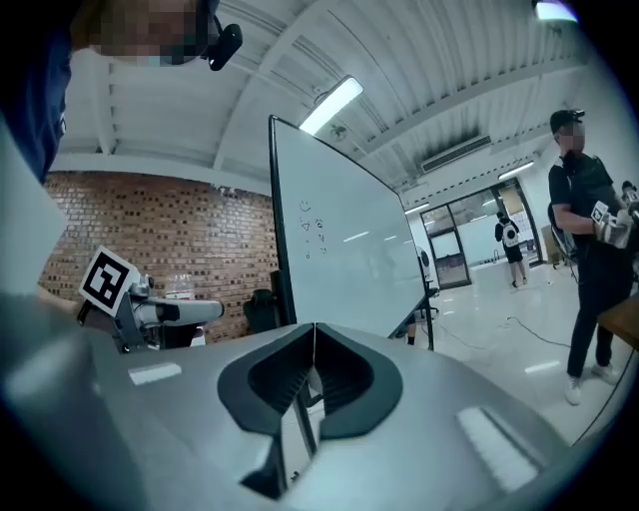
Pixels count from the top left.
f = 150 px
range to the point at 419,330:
1784mm
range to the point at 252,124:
1208mm
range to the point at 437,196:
3272mm
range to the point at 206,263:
1250mm
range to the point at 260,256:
1690mm
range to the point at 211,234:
1346mm
